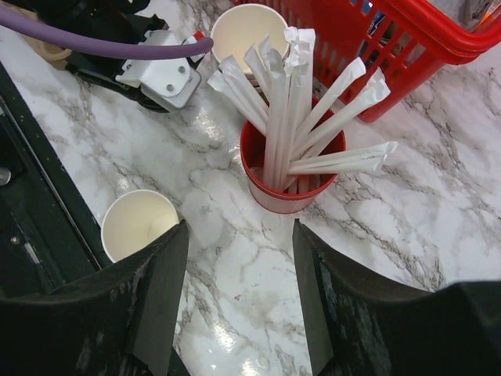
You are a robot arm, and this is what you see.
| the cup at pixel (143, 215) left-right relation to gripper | left |
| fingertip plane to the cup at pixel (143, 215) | 15.2 centimeters |
